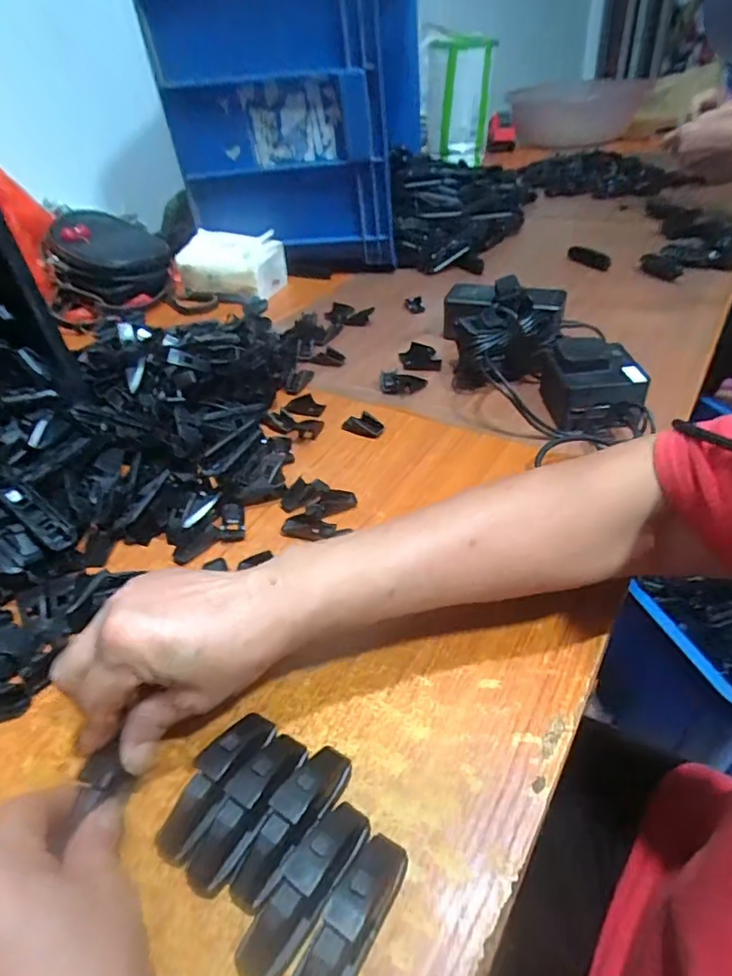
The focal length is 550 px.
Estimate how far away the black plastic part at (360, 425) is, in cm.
51.8
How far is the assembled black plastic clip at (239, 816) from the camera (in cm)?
26.7
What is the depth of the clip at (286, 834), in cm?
26.2
